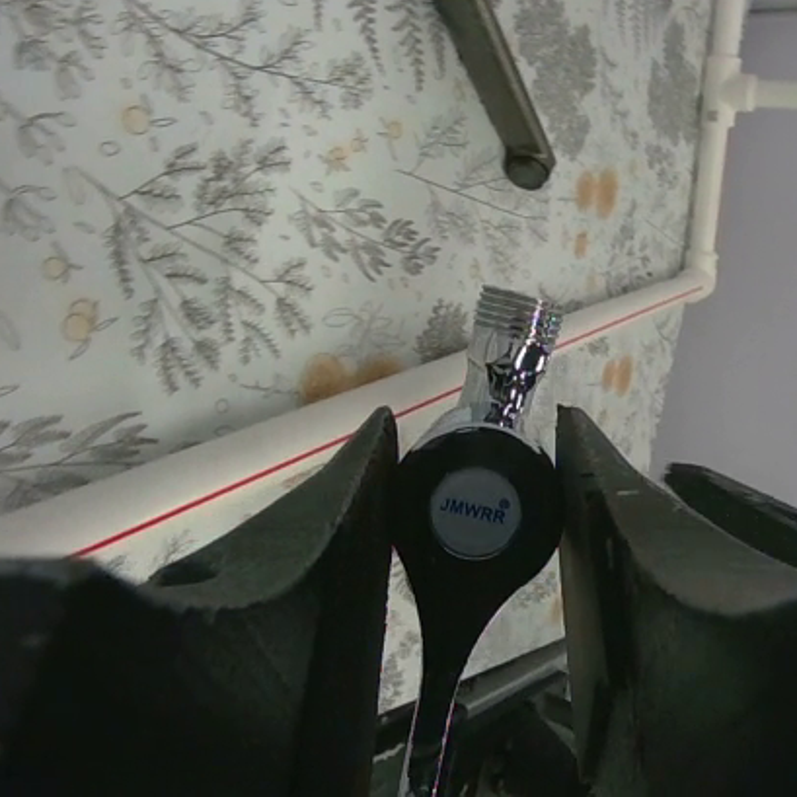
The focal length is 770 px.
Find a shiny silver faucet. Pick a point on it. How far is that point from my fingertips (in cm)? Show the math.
Where the fingertips would meet: at (478, 432), depth ≈ 14.9 cm
Shiny silver faucet: at (517, 351), depth ≈ 16.3 cm
Forward = object depth − fingertip depth = 16.3 − 14.9 = 1.4 cm
Right of the fingertips ≈ 0.8 cm
Down from the fingertips ≈ -1.5 cm
Distance = √(forward² + right² + down²) = √(1.4² + 0.8² + (-1.5)²) = 2.2 cm
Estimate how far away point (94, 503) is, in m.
0.23
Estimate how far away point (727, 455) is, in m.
0.83
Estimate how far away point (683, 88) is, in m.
0.69
